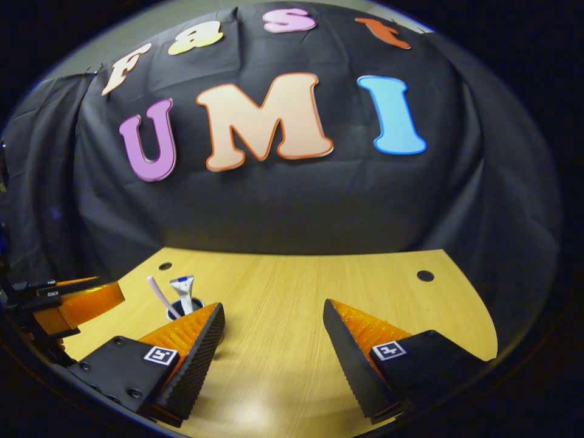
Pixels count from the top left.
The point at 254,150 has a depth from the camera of 564 millimetres.
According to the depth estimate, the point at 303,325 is 369 millimetres from the camera.
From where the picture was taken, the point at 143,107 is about 478 millimetres away.
